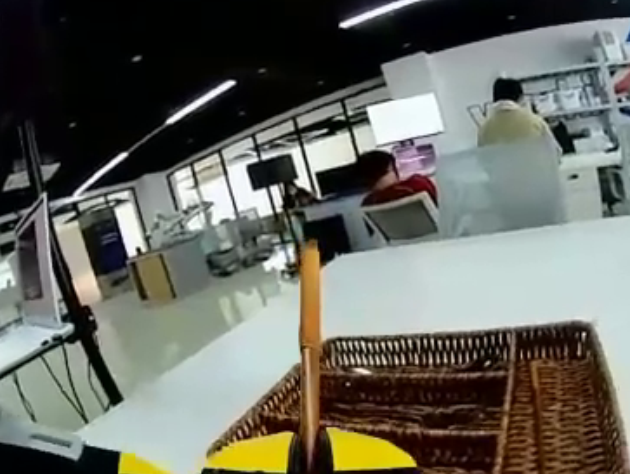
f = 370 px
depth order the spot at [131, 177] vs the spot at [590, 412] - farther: the spot at [131, 177]
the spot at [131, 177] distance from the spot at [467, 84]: 520 cm
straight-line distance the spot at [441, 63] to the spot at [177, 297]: 483 cm
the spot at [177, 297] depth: 474 cm
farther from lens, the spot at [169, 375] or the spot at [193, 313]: the spot at [193, 313]
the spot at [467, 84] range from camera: 430 cm
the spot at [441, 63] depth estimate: 442 cm
